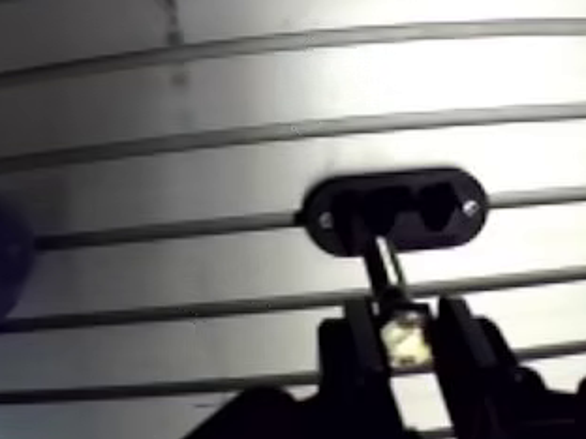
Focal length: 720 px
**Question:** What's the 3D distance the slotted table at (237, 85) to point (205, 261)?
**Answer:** Approximately 10.3 cm

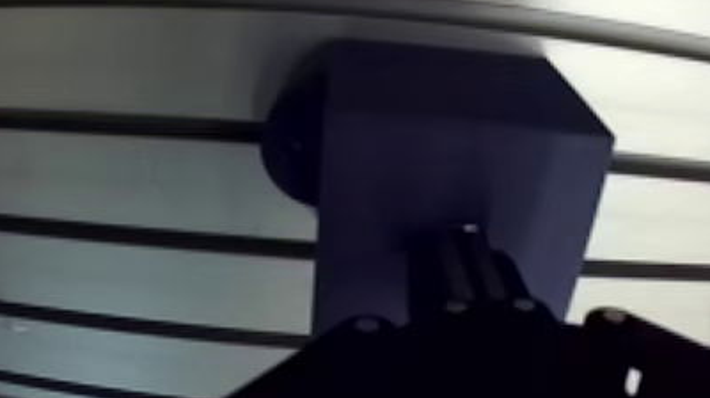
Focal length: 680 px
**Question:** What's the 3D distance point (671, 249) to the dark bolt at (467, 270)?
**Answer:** Approximately 15.9 cm

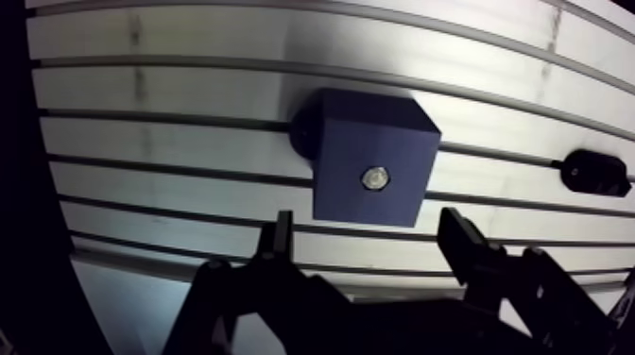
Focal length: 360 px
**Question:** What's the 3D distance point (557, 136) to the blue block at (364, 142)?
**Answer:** Approximately 21.7 cm

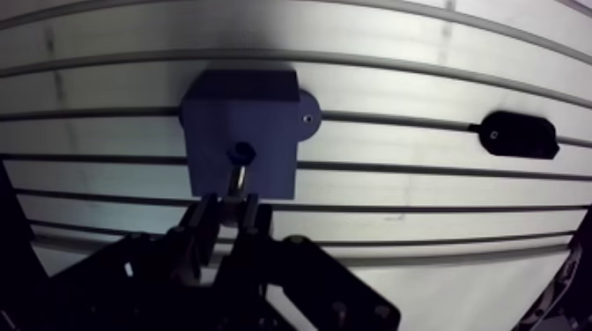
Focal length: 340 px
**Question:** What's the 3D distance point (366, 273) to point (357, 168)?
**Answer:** Approximately 14.3 cm

